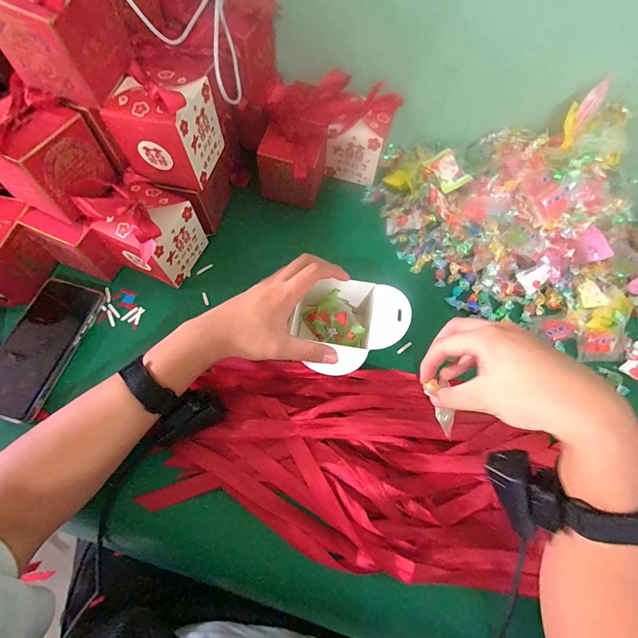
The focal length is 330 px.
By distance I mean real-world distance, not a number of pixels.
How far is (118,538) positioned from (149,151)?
0.418m

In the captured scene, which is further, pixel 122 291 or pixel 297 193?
pixel 297 193

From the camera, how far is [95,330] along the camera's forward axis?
421 millimetres

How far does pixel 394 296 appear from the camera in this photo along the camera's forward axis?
358 millimetres

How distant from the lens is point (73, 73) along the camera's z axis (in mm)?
310

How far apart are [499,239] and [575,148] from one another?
134 millimetres

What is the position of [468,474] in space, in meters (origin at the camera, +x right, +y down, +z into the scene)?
(0.158, 0.164, 0.353)

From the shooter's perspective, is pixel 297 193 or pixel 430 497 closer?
pixel 430 497

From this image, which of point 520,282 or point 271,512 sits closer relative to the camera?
point 271,512

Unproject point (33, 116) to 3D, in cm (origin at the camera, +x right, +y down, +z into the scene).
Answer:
(-27.9, -19.8, 32.7)

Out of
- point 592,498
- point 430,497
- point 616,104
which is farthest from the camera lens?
point 616,104

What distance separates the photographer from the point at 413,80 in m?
0.472

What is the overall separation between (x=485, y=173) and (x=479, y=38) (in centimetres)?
16.0

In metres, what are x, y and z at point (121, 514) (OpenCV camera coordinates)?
(-0.208, 0.206, 0.353)

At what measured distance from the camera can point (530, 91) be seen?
446mm

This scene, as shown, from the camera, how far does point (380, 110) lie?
0.481 meters

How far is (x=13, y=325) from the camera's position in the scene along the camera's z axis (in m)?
0.412

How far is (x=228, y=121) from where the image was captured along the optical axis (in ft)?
1.453

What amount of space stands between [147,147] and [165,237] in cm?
9.5

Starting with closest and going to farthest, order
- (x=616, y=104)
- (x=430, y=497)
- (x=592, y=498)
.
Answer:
(x=592, y=498)
(x=430, y=497)
(x=616, y=104)

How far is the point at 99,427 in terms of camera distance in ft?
0.998

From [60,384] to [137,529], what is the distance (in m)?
0.187

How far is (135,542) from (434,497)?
1.060 feet
